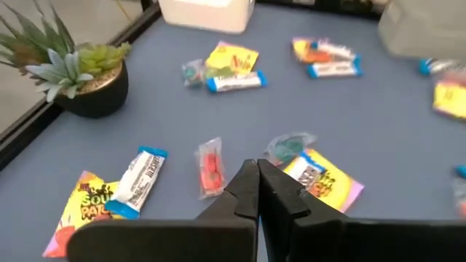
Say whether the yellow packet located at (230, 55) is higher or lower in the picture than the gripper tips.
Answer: higher
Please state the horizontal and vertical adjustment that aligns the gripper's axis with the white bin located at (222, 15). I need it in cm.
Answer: left 3.5, up 11.3
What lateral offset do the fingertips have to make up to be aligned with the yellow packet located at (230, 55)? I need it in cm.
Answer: left 1.9
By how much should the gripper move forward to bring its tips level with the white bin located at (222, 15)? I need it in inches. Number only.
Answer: 15.7
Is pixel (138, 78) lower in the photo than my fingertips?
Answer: no
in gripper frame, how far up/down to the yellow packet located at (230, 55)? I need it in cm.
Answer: up 4.2
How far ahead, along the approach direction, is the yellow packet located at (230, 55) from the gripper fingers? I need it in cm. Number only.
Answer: 34.1
